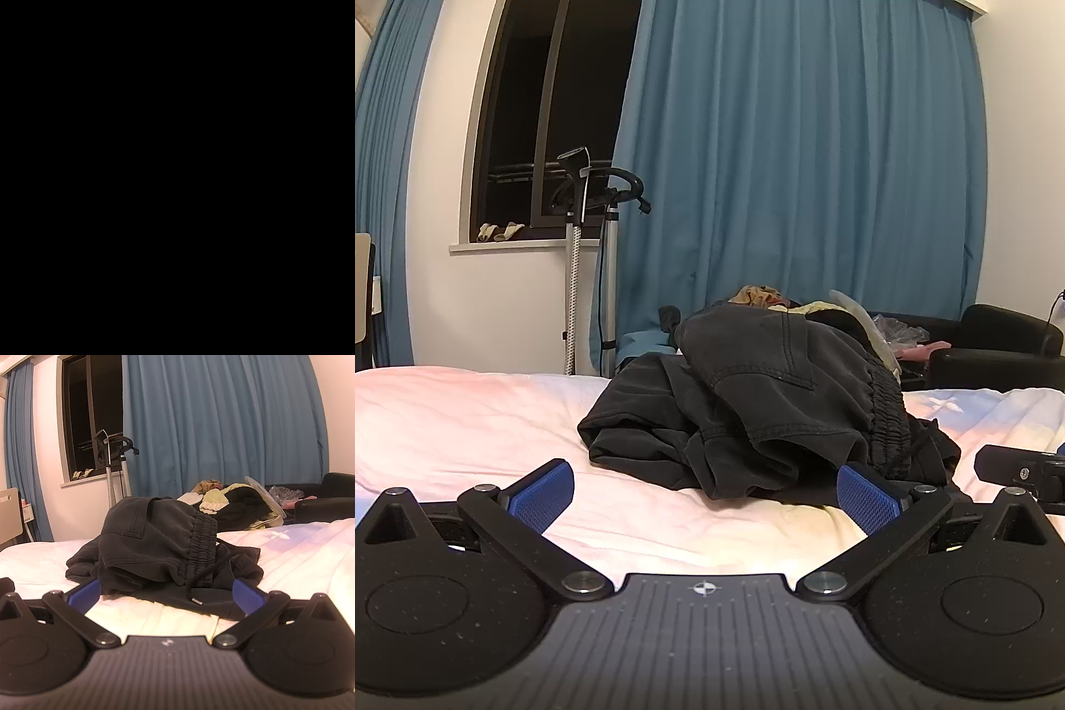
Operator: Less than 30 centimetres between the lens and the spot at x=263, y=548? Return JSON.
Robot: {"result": false}
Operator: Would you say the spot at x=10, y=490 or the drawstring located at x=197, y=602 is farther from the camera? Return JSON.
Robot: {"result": "spot at x=10, y=490"}
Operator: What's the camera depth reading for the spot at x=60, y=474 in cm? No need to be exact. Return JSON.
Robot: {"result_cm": 157}
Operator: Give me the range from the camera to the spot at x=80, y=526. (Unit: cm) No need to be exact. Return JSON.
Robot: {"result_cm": 170}
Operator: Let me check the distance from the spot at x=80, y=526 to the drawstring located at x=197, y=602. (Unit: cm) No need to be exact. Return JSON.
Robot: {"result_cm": 165}
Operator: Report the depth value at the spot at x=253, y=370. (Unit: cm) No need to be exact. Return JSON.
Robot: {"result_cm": 116}
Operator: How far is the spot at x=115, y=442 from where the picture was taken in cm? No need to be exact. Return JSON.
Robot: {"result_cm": 118}
